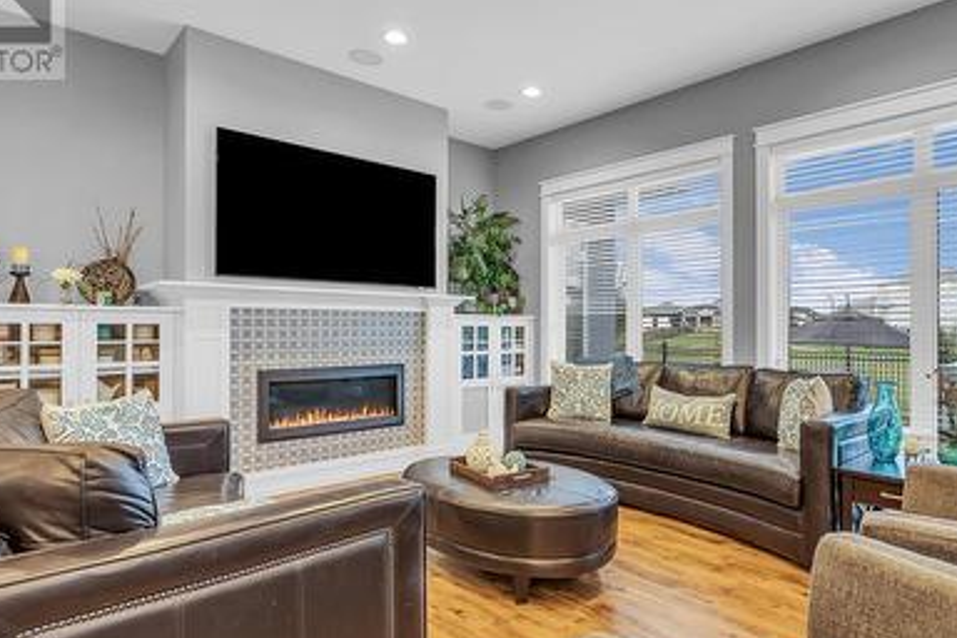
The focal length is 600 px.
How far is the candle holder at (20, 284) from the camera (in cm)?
351.9
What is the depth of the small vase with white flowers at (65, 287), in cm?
366.4
